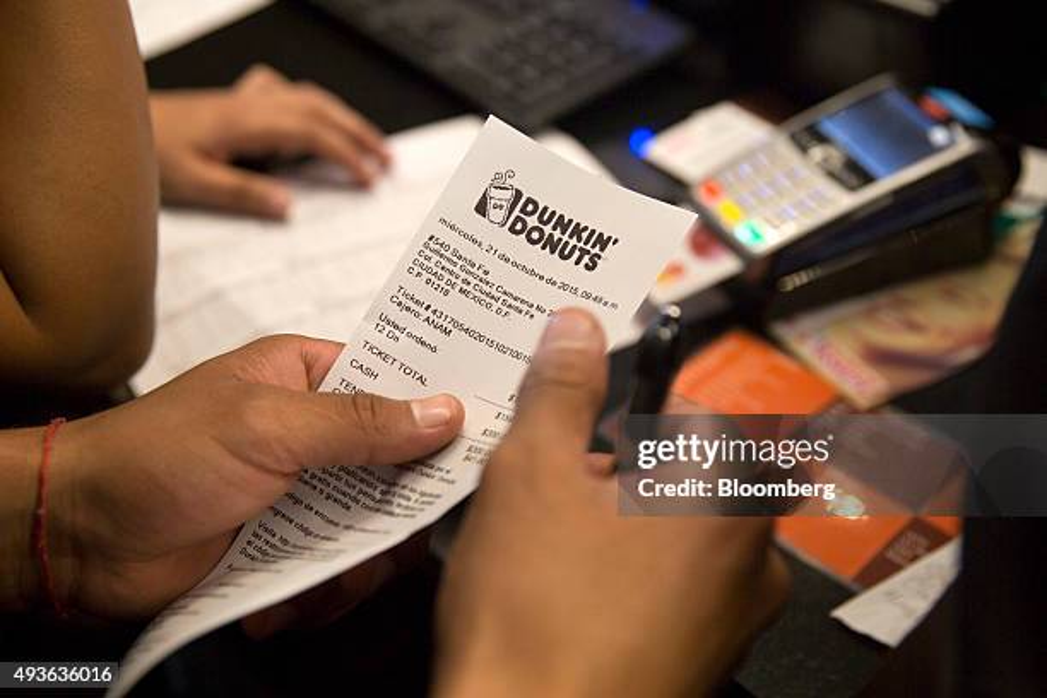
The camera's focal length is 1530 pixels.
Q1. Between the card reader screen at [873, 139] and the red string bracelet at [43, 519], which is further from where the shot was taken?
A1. The card reader screen.

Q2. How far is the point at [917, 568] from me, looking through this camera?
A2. About 49.4 centimeters.

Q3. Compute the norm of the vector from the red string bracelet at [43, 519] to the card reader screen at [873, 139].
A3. About 32.9 centimeters.

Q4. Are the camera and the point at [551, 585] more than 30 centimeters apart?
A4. Yes.

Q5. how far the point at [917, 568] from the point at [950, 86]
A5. About 23.9 centimeters.

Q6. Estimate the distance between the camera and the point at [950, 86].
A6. About 64.1 centimeters.

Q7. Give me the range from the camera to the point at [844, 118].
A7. About 59.6 centimeters.

